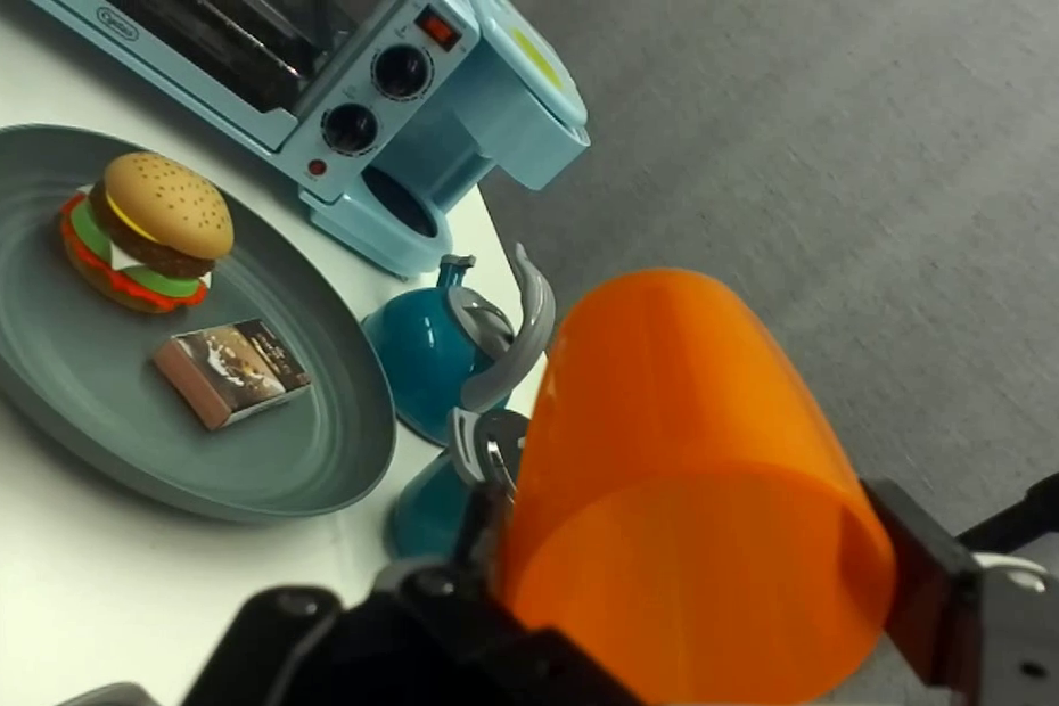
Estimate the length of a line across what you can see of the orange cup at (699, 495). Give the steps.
Actual span ≈ 6.9 cm
Edge pixels: (524, 450), (891, 545)
Span in pixels = sqrt((891 - 524)^2 + (545 - 450)^2) = 379 px
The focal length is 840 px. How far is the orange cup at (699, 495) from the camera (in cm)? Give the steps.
Distance = focal length * actual span / span in pixels = 840 * 6.9 / 379 = 15.3 cm
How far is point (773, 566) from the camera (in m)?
0.17
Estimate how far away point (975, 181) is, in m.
1.06
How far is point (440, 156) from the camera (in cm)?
73.2
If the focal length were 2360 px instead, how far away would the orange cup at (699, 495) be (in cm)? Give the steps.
Distance = focal length * actual span / span in pixels = 2360 * 6.9 / 379 = 43.0 cm
